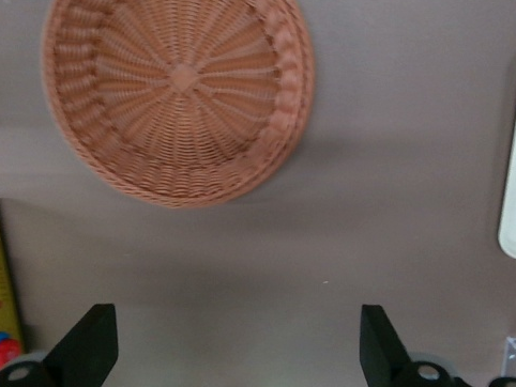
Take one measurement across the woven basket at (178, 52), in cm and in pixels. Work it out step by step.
Real span ≈ 29.0 cm
Opposite edges: (43, 66), (313, 66)
Apparent span = 313 - 43 = 270 px
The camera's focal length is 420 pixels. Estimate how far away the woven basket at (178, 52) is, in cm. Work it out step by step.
Depth = focal length * real span / apparent span = 420 * 29.0 / 270 = 45.1 cm
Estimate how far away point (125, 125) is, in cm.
50.5
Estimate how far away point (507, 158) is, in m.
0.493
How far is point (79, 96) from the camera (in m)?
0.478
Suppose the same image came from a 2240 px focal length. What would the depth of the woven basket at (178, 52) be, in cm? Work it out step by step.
Depth = focal length * real span / apparent span = 2240 * 29.0 / 270 = 240.6 cm
